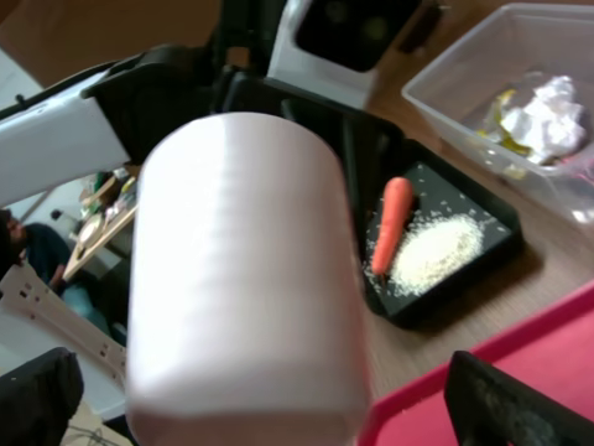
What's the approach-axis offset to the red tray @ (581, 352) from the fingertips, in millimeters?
185
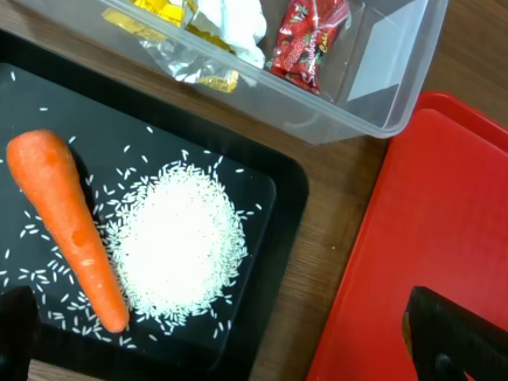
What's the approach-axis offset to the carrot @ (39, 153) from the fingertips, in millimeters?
153
